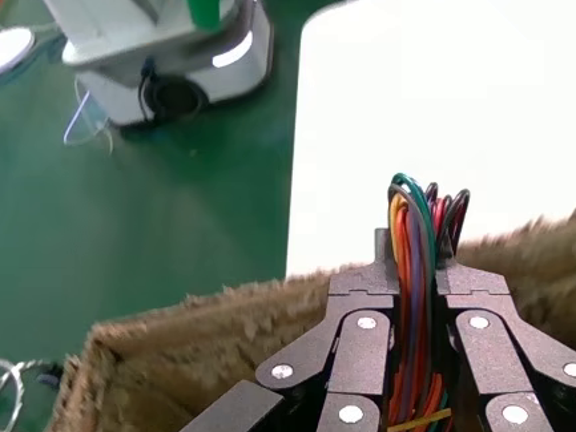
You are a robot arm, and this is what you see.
Given the box wall at [193, 340] and the surface at [236, 65], the farther one from the lens is the surface at [236, 65].
Given the surface at [524, 177] and the surface at [174, 411], the farther one from the lens is the surface at [524, 177].
Given the surface at [486, 35] and the surface at [540, 247], the farther one from the lens is the surface at [486, 35].
Given the surface at [492, 270] and the surface at [362, 39], the farther one from the lens is the surface at [362, 39].
The Euclidean distance from the box wall at [193, 340] to the surface at [362, 39] measures 66.9cm.
